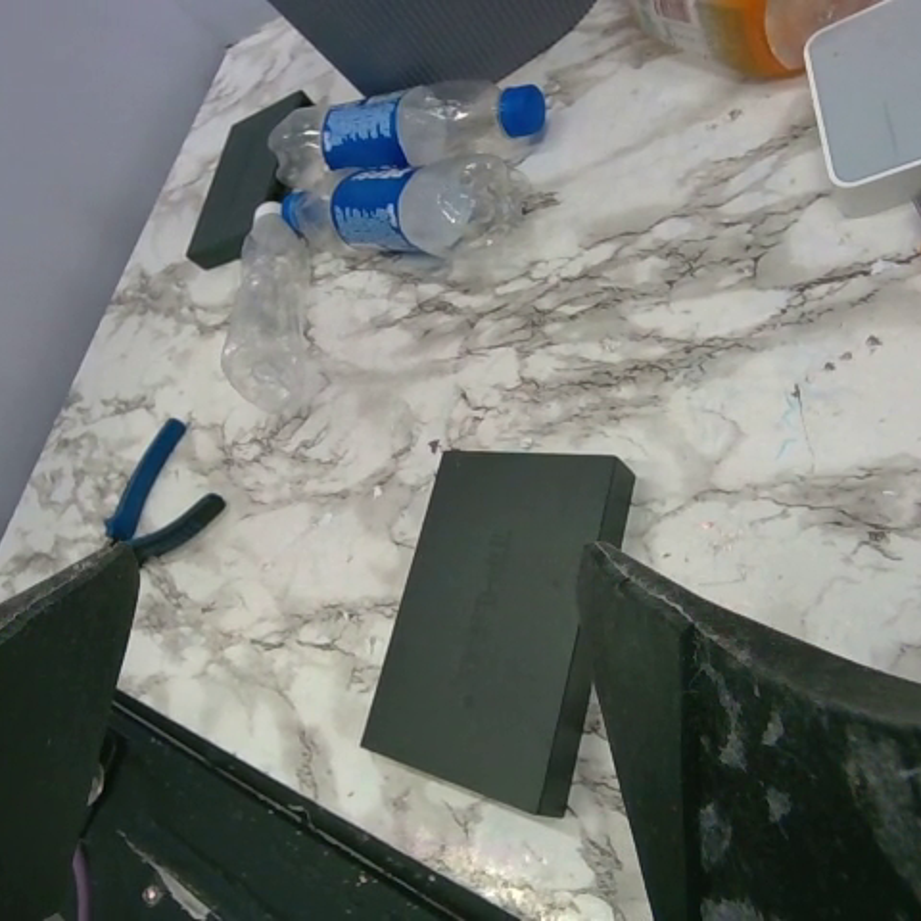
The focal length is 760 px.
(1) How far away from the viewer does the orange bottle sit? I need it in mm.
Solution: 371
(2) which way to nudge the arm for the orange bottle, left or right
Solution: right
